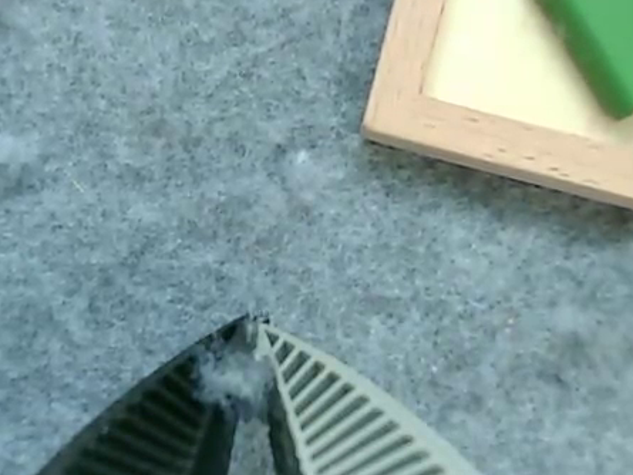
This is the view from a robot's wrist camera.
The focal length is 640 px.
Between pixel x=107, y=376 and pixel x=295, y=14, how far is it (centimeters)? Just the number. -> 8.5
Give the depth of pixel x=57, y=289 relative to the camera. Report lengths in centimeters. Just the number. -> 13.2
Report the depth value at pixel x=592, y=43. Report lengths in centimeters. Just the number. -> 12.7
